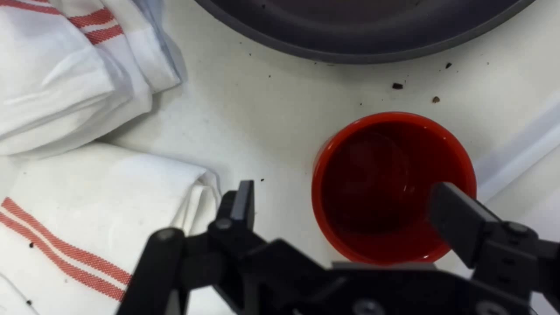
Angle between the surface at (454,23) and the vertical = 22 degrees
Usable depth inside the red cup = 78 millimetres
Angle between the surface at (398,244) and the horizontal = 90 degrees
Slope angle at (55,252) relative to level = 12 degrees
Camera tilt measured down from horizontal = 85 degrees
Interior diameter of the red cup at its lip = 82 millimetres
